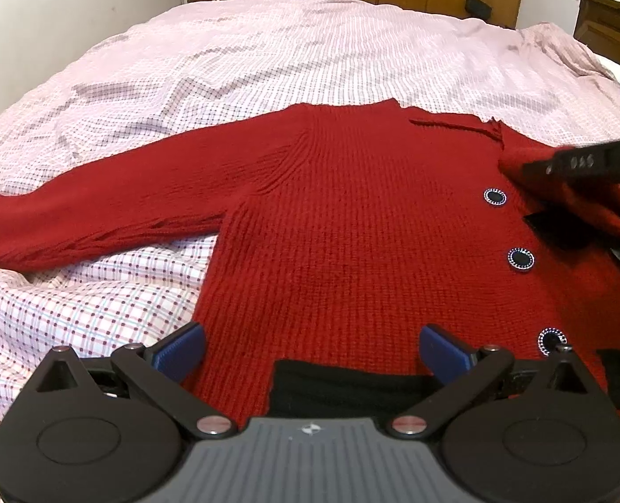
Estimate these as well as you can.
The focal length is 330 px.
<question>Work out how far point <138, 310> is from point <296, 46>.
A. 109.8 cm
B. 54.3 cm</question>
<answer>B</answer>
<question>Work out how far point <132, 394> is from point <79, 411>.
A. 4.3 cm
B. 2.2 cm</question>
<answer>B</answer>
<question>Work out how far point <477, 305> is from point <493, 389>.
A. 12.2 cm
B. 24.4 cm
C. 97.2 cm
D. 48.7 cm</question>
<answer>A</answer>
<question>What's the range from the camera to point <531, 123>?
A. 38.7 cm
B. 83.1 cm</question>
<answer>A</answer>
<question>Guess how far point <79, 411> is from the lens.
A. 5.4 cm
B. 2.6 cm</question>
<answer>A</answer>
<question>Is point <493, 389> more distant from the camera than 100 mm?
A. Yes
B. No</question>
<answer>B</answer>
